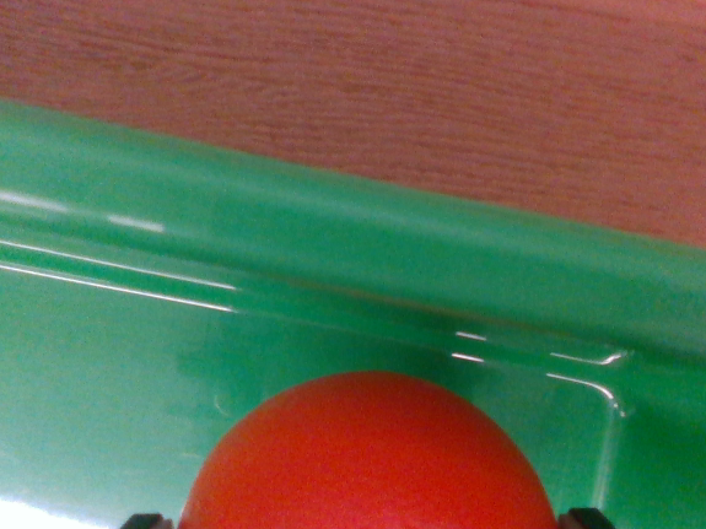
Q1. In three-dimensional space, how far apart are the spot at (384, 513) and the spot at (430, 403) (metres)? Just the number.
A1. 0.027

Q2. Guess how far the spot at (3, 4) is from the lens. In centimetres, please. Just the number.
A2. 20.8

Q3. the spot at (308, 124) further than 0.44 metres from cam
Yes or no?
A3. no

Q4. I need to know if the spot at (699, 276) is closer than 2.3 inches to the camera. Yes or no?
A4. no

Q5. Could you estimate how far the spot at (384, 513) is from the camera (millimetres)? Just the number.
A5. 113

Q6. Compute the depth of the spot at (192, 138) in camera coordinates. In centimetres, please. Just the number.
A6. 21.2

